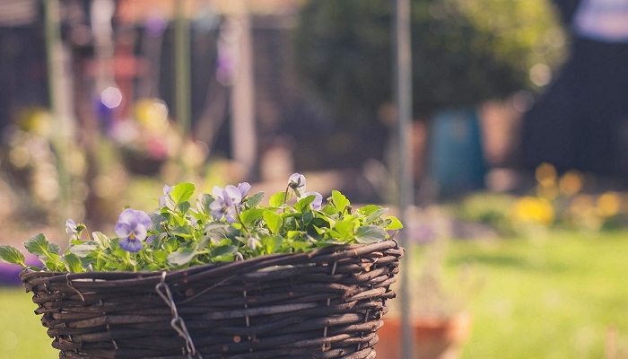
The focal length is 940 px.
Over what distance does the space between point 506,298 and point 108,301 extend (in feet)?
15.9

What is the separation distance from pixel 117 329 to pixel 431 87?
21.2 ft

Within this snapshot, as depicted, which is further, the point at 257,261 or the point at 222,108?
the point at 222,108

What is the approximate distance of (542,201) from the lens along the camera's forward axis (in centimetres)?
862

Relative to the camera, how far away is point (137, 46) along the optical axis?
34.8ft

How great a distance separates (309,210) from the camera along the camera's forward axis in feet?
4.26

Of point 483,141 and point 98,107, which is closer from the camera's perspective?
point 98,107

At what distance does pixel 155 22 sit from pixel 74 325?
28.5 feet

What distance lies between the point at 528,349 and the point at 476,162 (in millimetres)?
7648

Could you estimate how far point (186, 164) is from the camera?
737cm

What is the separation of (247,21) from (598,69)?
471 centimetres

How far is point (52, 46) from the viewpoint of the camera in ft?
12.3

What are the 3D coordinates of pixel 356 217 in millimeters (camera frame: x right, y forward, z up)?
(58, 1274, -52)

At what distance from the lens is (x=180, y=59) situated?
411cm

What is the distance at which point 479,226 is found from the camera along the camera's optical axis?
8.49 meters

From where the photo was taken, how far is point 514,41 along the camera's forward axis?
7277 mm

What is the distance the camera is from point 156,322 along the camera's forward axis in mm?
1131

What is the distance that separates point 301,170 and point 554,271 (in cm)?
559

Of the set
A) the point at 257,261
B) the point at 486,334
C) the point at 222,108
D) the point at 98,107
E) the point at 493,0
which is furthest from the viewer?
the point at 222,108

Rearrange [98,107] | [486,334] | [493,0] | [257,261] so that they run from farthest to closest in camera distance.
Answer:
[98,107]
[493,0]
[486,334]
[257,261]

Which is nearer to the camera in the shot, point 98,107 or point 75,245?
point 75,245

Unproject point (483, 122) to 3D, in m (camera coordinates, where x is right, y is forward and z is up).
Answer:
(2.21, 12.30, 0.74)

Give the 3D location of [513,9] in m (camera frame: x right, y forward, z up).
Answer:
(1.55, 7.33, 1.32)
